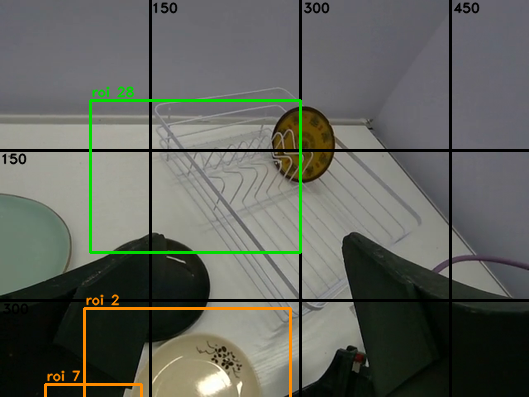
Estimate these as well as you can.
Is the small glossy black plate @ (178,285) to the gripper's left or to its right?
left

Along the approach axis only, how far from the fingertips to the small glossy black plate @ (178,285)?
~4.5 in

